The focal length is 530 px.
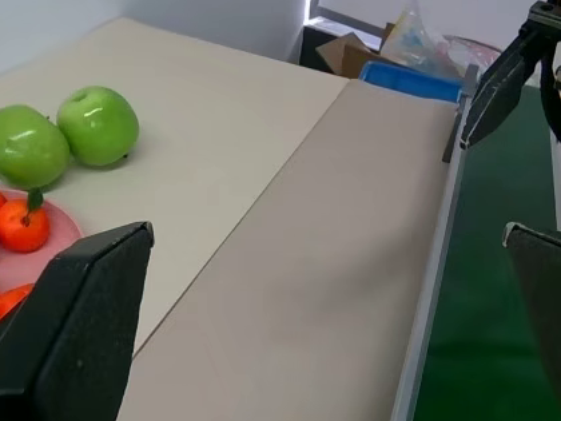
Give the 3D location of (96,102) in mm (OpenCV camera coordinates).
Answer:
(-174, -103, 498)

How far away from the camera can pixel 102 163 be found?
0.517m

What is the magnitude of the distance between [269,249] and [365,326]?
0.367 ft

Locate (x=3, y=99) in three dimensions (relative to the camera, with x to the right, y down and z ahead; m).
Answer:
(-0.329, -0.132, 0.623)

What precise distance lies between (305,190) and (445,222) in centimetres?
18.3

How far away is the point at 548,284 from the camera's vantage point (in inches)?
3.50

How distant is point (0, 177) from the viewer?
1.519 feet

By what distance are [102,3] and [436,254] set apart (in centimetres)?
67.4

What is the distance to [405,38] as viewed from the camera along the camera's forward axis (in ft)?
4.161

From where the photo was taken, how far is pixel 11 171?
45.7cm

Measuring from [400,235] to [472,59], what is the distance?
84.4cm

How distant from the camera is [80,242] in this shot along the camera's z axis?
0.085m

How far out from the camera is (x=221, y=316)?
0.408 m

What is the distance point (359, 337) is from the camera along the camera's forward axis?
400 millimetres

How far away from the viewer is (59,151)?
0.483 meters

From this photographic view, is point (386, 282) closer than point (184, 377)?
No

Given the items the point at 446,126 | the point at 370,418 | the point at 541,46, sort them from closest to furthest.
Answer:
the point at 541,46, the point at 370,418, the point at 446,126

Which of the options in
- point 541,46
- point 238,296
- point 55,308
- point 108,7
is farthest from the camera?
point 108,7

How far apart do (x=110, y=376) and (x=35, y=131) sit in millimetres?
440

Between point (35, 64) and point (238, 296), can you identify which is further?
point (35, 64)

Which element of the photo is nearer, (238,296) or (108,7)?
(238,296)

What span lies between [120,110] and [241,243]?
180 mm

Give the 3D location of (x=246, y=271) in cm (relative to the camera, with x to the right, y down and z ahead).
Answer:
(-2.9, 5.2, 44.6)
